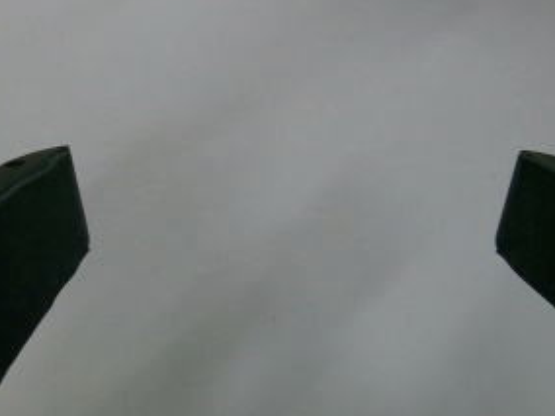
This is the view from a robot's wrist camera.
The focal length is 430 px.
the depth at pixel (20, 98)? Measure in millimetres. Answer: 195 mm
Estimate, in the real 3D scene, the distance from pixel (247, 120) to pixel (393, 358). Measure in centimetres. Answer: 11.7 cm
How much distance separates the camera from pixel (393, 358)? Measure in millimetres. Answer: 153 mm
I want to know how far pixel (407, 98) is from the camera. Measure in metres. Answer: 0.204 m
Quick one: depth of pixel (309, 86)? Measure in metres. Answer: 0.205 m
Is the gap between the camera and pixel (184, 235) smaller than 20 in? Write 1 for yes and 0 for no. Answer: 1
